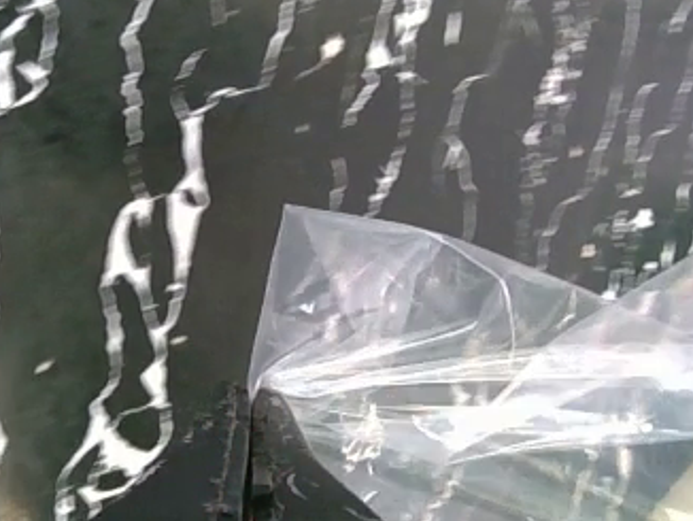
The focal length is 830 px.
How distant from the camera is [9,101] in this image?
0.17m

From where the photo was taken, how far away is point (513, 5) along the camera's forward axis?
0.31 m

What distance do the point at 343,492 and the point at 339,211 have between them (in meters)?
0.17

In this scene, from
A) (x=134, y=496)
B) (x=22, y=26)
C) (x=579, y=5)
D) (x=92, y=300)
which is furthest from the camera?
(x=579, y=5)

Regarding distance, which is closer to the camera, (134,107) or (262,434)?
(262,434)

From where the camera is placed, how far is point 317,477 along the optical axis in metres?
0.10

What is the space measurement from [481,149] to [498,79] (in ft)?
0.09

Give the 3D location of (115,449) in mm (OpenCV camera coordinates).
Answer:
(-59, 49, 206)

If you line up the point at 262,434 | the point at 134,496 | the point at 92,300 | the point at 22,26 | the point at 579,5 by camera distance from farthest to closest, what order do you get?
the point at 579,5, the point at 92,300, the point at 22,26, the point at 262,434, the point at 134,496

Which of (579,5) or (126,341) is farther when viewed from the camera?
(579,5)

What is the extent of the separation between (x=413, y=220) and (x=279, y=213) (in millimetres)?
63

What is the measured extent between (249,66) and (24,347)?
0.09 meters

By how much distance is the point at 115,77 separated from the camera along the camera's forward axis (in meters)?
0.19

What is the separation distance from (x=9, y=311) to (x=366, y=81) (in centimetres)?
13.1

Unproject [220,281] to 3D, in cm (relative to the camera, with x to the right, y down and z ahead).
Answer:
(-3.5, 0.6, 22.5)

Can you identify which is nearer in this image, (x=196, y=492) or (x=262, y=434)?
(x=196, y=492)

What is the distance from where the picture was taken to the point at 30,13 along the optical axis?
0.574ft

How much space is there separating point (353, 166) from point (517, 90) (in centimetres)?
9.4

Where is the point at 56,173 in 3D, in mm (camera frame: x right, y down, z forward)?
(-66, -20, 184)

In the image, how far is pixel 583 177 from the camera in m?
0.37

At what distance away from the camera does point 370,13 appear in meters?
0.26

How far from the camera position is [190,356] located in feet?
0.72

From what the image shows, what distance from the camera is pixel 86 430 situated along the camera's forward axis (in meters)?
0.20
